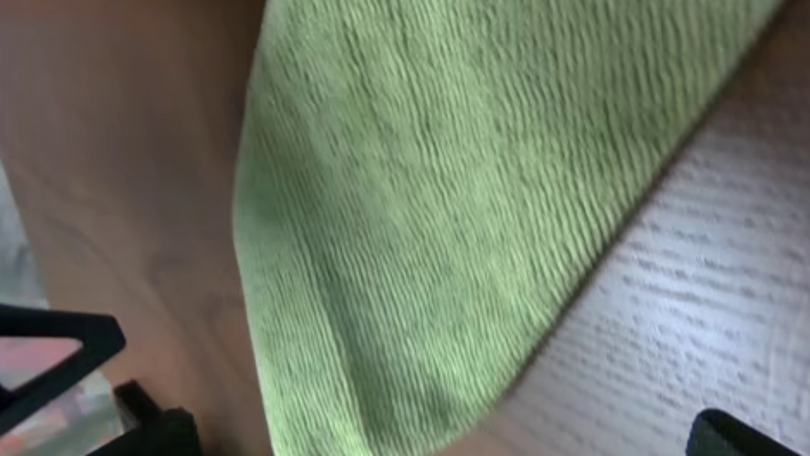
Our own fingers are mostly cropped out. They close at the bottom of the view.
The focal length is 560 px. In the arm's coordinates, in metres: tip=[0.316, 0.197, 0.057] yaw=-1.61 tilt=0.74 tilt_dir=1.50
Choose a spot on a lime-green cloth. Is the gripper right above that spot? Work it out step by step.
Lime-green cloth: pixel (493, 69)
Going straight down, the gripper lands at: (618, 306)
Offset right in the picture ~ -0.024 m
Offset up in the picture ~ 0.057 m
Picture right, in the arm's axes = (cos(yaw), sin(yaw)) = (cos(-1.61), sin(-1.61)) = (-0.039, -0.999)
Picture up, in the arm's axes = (-sin(yaw), cos(yaw)) = (0.999, -0.039)
Move = offset right * picture right + offset up * picture up = -0.024 * (-0.039, -0.999) + 0.057 * (0.999, -0.039) = (0.058, 0.022) m
Goal = tip + move = (0.316, 0.197) + (0.058, 0.022) = (0.374, 0.219) m
Length of the move = sqrt(0.058**2 + 0.022**2) = 0.062 m
Lined up (within 0.02 m)? 0.062 >= 0.02, so no
